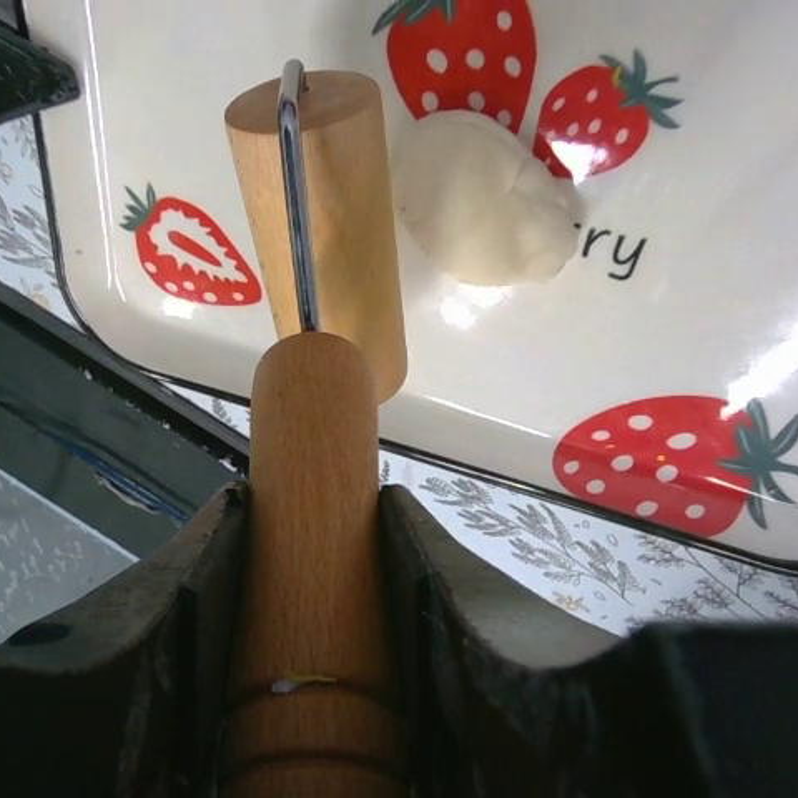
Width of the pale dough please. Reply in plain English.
I'd estimate 69 mm.
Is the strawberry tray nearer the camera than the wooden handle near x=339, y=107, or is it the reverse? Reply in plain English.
The wooden handle is nearer the lens.
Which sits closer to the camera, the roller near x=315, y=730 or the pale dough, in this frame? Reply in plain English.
The closer one is the roller.
